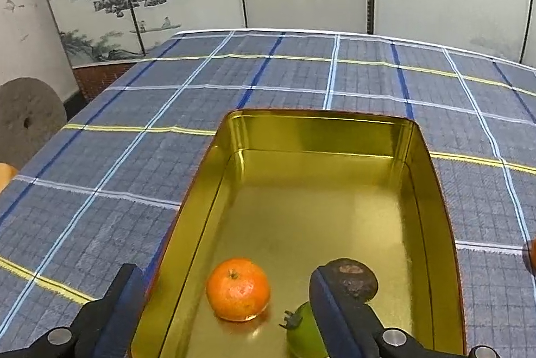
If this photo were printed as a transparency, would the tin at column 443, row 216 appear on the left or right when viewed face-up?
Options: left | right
right
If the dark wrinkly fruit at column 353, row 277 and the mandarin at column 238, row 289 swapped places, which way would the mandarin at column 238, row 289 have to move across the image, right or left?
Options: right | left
right
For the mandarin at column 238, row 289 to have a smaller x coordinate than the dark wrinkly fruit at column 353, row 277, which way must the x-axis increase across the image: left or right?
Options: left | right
right
